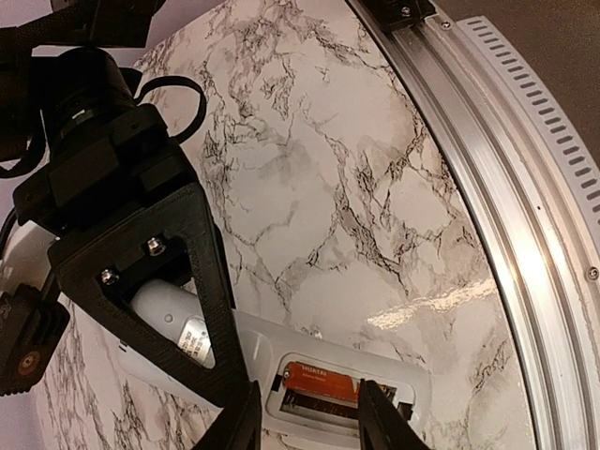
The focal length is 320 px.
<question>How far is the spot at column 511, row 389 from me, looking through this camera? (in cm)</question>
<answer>Roughly 17.3 cm.</answer>
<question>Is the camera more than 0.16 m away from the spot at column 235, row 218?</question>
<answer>Yep.</answer>
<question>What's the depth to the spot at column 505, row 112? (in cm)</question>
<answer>I'd say 22.3 cm.</answer>
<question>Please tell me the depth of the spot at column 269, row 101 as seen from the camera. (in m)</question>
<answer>It's 0.321 m away.</answer>
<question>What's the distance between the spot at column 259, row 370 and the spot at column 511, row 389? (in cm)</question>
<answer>Roughly 18.4 cm in a straight line.</answer>
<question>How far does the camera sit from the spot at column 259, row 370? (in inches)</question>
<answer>4.4 in from the camera.</answer>
